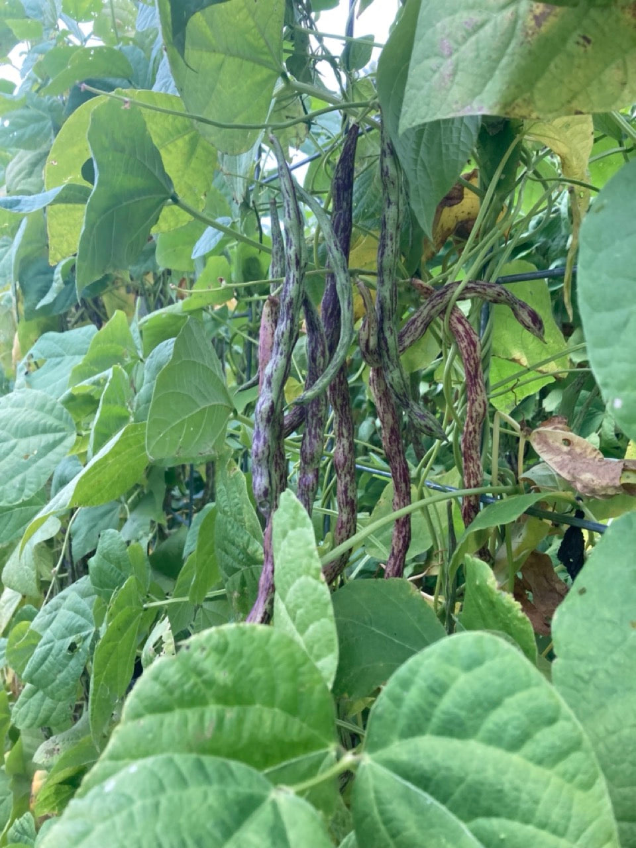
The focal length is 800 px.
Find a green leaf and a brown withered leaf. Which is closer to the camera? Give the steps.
Green leaf: pixel (228, 708), depth ≈ 25.4 cm
Brown withered leaf: pixel (540, 591), depth ≈ 43.2 cm
Depths: 25.4 < 43.2
Answer: green leaf
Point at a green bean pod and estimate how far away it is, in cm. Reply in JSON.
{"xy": [391, 294], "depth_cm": 39.0}
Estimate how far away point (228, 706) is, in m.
0.254
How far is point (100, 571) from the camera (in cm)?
54.5
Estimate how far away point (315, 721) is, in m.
0.260
